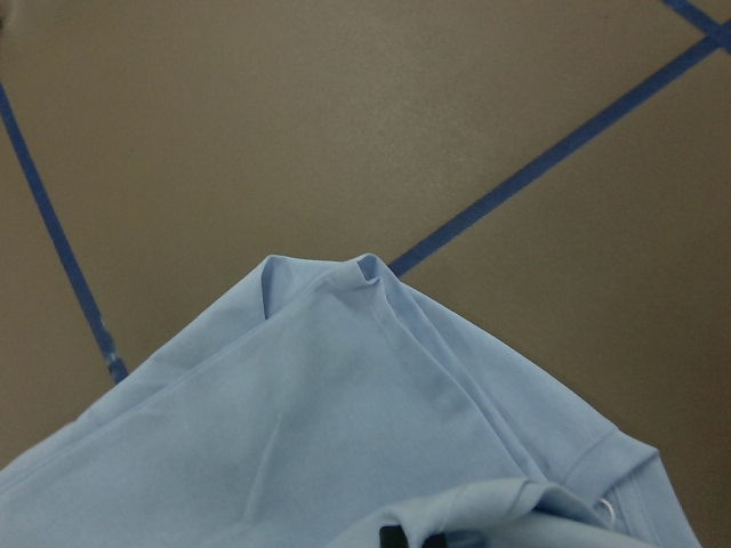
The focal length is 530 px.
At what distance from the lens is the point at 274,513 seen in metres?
0.267

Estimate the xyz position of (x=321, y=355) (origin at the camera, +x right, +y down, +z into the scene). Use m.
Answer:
(-0.025, 0.046, 0.288)

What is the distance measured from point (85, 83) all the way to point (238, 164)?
0.158 metres

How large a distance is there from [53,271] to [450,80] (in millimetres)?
285

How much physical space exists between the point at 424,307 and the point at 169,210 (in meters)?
0.180

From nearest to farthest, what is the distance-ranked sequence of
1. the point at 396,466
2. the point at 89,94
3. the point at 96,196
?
the point at 396,466 → the point at 96,196 → the point at 89,94

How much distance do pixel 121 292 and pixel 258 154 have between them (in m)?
0.122

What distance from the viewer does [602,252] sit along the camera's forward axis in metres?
0.271

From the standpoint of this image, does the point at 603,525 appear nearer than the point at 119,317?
Yes

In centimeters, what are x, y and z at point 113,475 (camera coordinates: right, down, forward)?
(-14.1, 11.4, 29.4)

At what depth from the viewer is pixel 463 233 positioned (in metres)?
0.291

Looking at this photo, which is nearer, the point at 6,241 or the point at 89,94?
the point at 6,241

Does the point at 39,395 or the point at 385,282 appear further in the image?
the point at 39,395

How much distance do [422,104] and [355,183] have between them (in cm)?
6.4

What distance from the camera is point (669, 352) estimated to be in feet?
0.819

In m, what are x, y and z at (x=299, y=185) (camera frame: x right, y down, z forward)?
(-0.041, -0.053, 0.324)

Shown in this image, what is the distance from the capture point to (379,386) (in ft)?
0.903

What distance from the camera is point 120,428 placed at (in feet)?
0.992

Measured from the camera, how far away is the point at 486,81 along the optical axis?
1.042ft

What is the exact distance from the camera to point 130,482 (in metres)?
0.291

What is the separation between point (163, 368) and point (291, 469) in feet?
0.324

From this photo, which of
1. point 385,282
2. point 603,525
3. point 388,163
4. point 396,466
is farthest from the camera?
point 388,163

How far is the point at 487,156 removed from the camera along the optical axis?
0.990 feet
